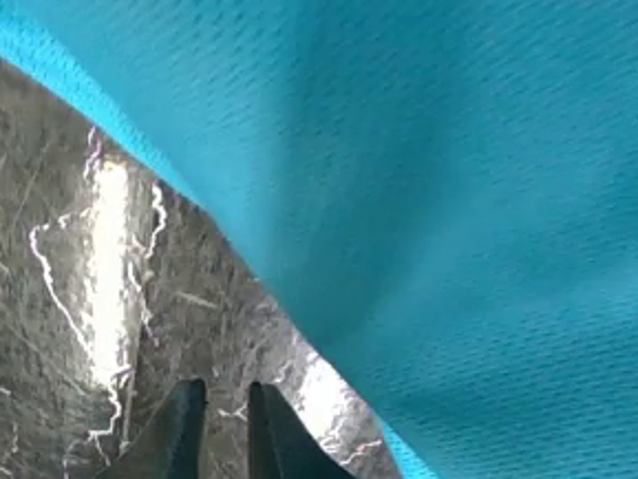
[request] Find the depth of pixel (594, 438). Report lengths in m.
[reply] 0.114 meters
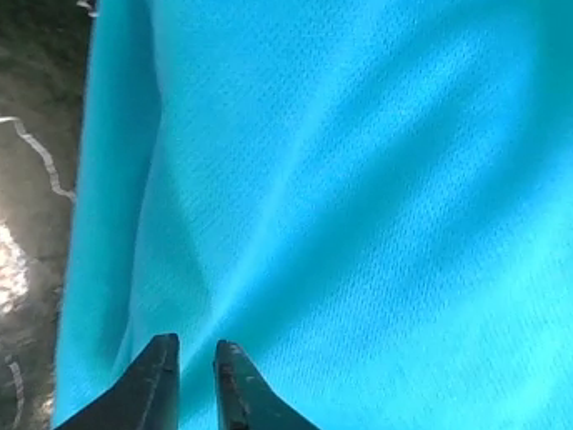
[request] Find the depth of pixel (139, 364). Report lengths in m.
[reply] 0.119 meters
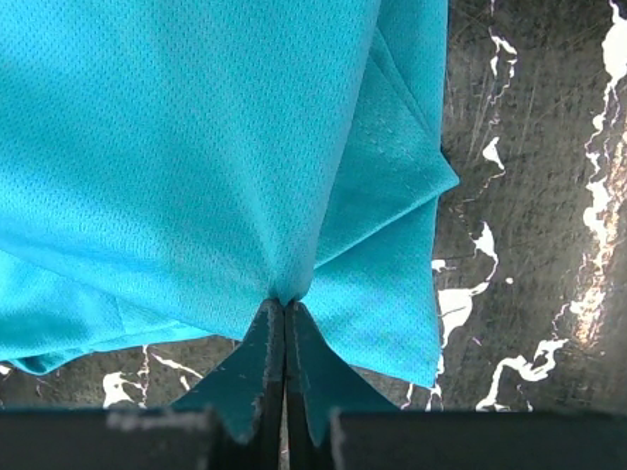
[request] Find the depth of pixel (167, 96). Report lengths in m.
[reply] 0.154 meters
